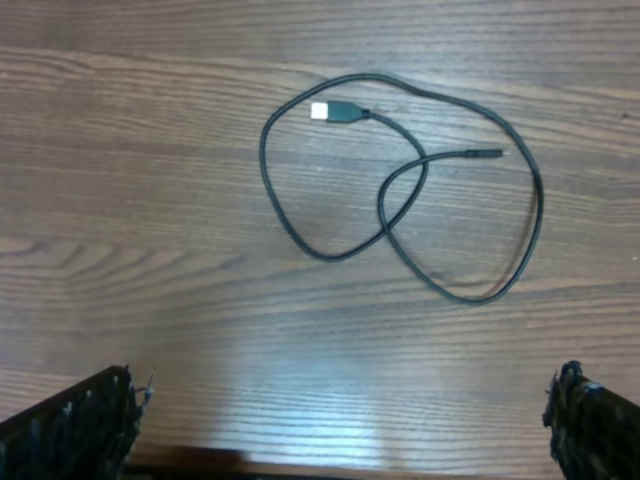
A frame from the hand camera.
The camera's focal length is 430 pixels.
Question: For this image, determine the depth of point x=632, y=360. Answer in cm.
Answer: 37.1 centimeters

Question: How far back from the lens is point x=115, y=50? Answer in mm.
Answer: 367 millimeters

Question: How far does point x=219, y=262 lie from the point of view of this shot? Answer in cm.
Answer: 38.4 centimeters

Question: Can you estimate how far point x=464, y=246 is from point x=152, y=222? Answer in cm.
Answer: 27.1 centimeters

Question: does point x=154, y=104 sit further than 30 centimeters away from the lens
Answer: yes

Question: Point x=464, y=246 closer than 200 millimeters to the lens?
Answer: no

